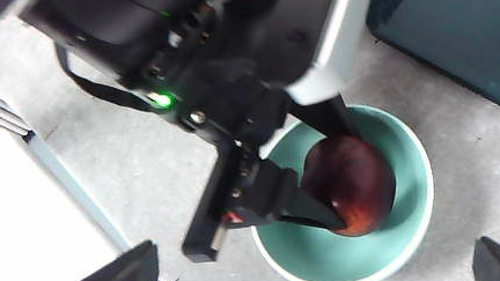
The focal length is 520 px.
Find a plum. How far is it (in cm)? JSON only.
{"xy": [348, 177], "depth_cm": 30.4}
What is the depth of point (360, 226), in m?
0.31
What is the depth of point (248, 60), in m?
0.21
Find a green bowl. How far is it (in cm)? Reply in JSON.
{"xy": [321, 259], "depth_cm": 33.9}
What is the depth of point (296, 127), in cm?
34.8
